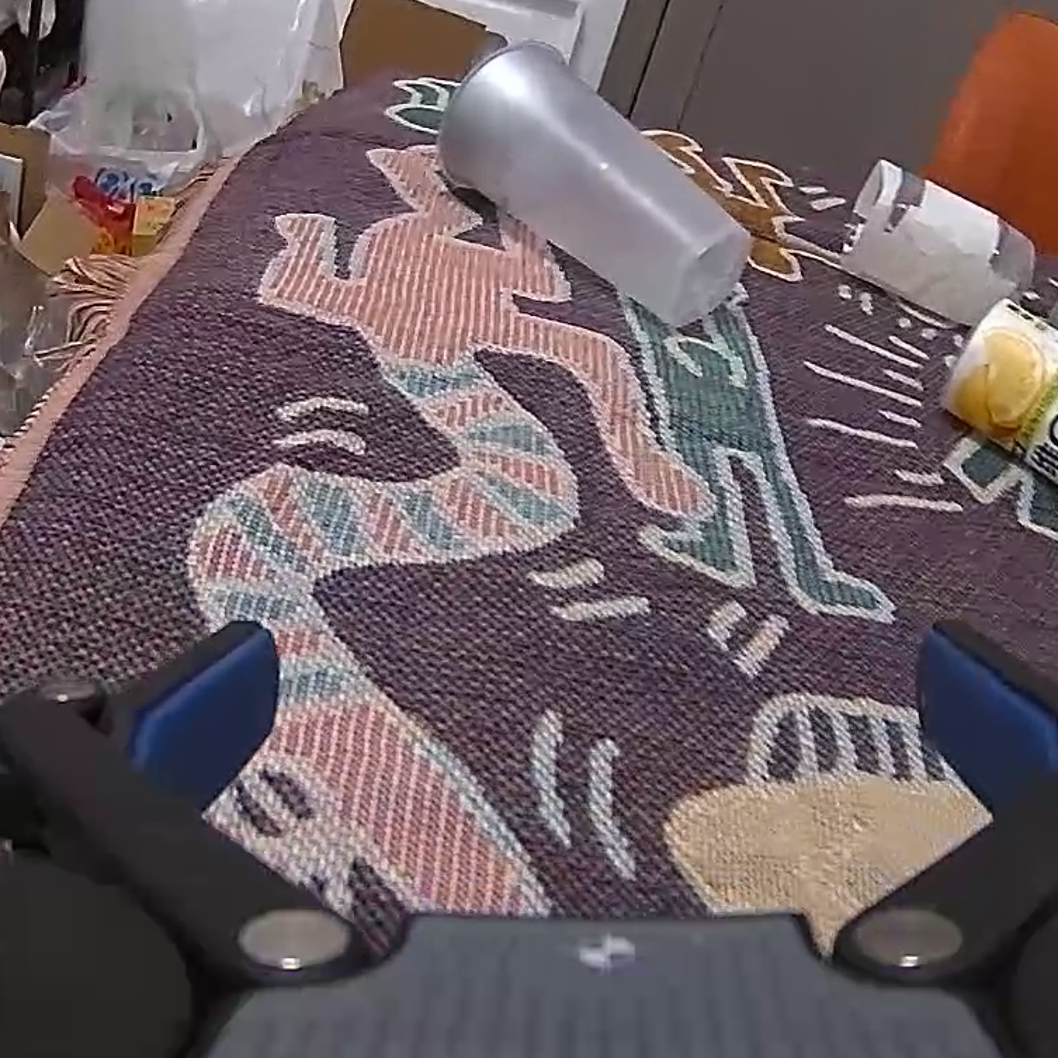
> If I nudge the bottle near (x=1030, y=388) closer to the frosted cup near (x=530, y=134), which way does it travel in the photo, left or right?
left
> Would the bottle near (x=1030, y=388) have to move leftward in the image to sit directly above or below the frosted cup?
yes
